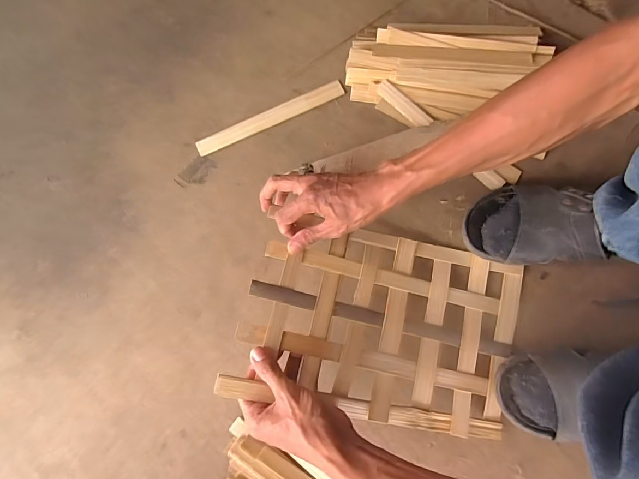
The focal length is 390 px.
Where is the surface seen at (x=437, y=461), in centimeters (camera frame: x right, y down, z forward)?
(14.8, 27.7, 47.6)

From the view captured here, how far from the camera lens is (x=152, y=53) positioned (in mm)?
615

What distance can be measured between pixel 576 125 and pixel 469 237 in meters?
0.201

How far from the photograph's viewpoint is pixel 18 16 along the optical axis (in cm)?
65.6

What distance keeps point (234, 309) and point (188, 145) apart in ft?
0.805

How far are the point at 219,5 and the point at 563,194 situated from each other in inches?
22.99

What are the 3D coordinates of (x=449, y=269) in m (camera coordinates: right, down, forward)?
(0.176, 0.040, 0.510)

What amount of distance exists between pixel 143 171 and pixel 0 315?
10.35 inches

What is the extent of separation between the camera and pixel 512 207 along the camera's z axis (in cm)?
49.9

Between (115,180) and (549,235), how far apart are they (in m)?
0.594

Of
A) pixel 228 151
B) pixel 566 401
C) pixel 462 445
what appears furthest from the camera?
pixel 228 151

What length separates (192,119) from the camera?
585mm

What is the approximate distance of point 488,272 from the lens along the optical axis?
1.669 feet

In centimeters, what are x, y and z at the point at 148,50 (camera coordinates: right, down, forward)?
(-26.0, -29.0, 61.5)

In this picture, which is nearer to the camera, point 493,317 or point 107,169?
point 493,317

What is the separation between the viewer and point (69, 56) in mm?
619

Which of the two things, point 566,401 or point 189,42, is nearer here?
point 566,401

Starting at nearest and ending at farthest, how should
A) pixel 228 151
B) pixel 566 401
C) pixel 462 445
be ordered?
pixel 566 401, pixel 462 445, pixel 228 151

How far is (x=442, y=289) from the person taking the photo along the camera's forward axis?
1.640 ft

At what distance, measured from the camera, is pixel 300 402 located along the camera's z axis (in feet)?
1.246

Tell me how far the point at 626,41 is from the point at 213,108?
19.75 inches

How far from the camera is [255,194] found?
0.548 m

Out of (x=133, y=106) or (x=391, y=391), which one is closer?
(x=391, y=391)
